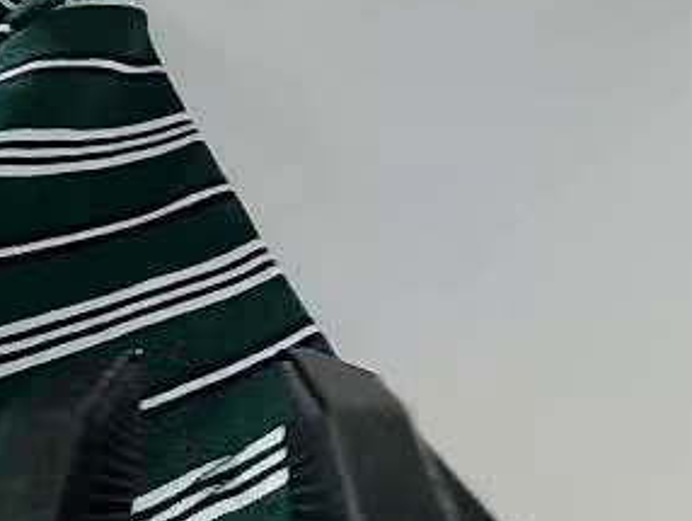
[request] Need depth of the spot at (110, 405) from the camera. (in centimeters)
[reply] ~7.9 centimeters
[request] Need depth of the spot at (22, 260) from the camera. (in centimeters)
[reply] ~12.7 centimeters
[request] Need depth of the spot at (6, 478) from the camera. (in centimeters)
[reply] ~6.1 centimeters
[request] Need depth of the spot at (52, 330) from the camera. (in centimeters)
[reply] ~12.4 centimeters
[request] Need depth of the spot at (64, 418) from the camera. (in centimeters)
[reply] ~6.9 centimeters
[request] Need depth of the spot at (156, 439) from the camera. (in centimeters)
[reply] ~12.0 centimeters
